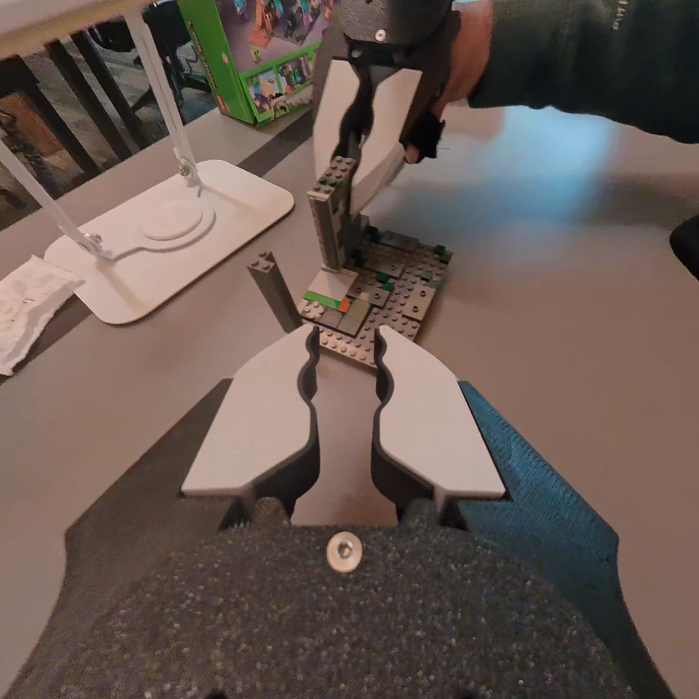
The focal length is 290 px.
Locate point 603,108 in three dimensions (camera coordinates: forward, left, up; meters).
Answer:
(0.238, -0.206, 0.196)

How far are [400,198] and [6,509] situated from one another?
406 millimetres

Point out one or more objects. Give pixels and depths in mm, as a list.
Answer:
- dark grey pillar [274, 291]: 183 mm
- green set box [264, 68]: 388 mm
- grey studded baseplate [393, 302]: 237 mm

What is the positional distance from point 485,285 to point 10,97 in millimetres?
2661

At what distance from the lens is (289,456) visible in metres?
0.069

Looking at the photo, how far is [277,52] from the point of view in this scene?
388 millimetres

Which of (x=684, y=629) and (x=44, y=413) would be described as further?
(x=44, y=413)

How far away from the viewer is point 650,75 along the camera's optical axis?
0.212 m

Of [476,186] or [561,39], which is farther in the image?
[476,186]

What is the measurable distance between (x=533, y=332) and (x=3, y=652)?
14.62 inches

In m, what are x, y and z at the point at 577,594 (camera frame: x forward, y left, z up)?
(0.048, -0.037, -0.040)

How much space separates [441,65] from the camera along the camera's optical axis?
0.594 feet

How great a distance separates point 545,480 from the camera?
6.5cm

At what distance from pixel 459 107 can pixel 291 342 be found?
0.501 meters

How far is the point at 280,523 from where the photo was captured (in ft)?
0.183

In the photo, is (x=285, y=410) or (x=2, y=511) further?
(x=2, y=511)

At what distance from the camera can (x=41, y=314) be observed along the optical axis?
10.11 inches

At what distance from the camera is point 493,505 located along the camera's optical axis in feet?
0.199
